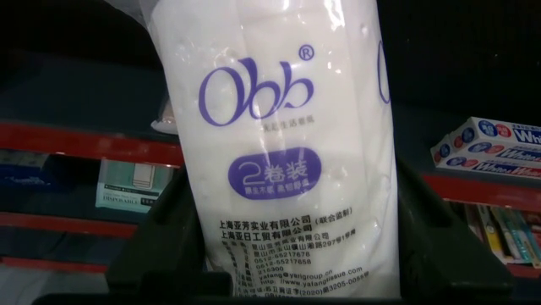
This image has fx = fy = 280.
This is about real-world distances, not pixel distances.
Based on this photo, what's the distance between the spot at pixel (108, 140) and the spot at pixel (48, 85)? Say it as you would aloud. One hundred forty-seven millimetres.
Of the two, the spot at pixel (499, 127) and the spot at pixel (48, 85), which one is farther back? The spot at pixel (48, 85).
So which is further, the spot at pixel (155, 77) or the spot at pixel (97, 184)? The spot at pixel (97, 184).
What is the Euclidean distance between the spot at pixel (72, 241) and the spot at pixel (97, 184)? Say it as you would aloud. Four hundred fifty-four millimetres.
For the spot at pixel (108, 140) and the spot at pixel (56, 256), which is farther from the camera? The spot at pixel (56, 256).
